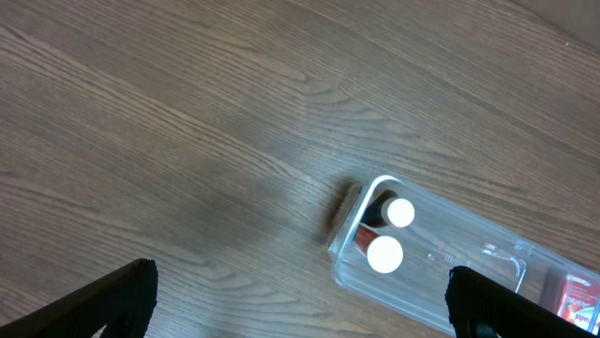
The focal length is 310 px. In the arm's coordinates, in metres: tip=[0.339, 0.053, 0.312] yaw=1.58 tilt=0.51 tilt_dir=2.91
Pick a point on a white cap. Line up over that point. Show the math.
White cap: pixel (384, 250)
Going straight down, the gripper lands at: (268, 203)
Offset right in the picture: about 0.104 m
Offset up in the picture: about -0.033 m
Picture right, in the arm's axes = (cos(yaw), sin(yaw)) = (cos(1.58), sin(1.58)) = (-0.009, 1.000)
Picture up, in the arm's axes = (-sin(yaw), cos(yaw)) = (-1.000, -0.009)
Move = offset right * picture right + offset up * picture up = 0.104 * (-0.009, 1.000) + (-0.033) * (-1.000, -0.009) = (0.032, 0.104) m
New position = tip + move = (0.339, 0.053) + (0.032, 0.104) = (0.371, 0.157) m
Length of the move = sqrt(0.032^2 + 0.104^2) = 0.109 m
Lined up before the move (within 0.02 m)? 0.109 >= 0.02, so no
